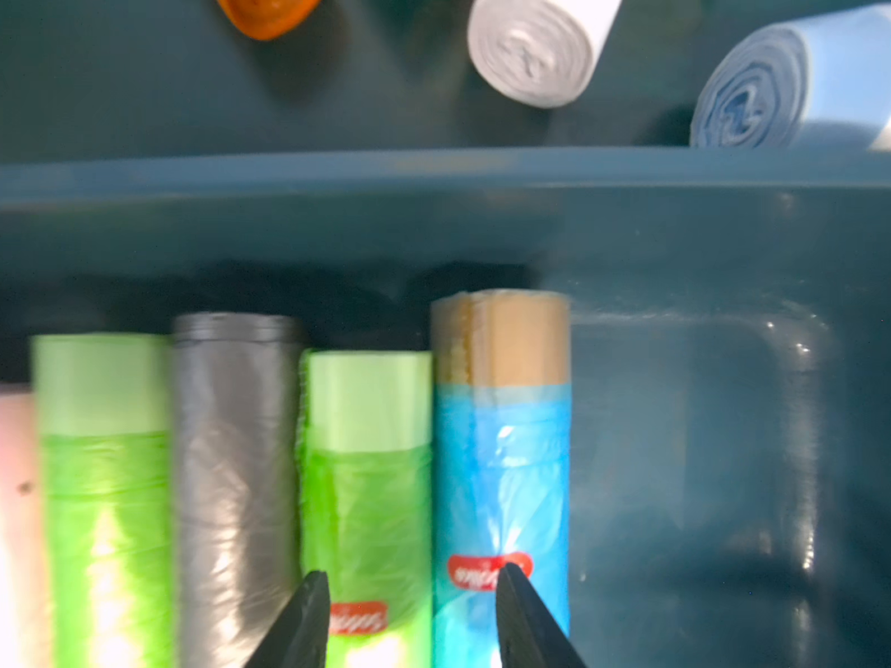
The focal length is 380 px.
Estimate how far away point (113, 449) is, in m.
0.11
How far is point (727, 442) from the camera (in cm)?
15.3
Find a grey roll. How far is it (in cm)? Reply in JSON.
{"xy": [237, 353], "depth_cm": 10.5}
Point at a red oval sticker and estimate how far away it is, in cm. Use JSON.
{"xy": [472, 572], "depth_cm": 10.7}
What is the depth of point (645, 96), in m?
0.14
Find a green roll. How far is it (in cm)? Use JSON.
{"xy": [99, 374], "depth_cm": 10.8}
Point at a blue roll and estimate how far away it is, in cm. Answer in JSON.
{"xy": [502, 430], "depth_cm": 10.5}
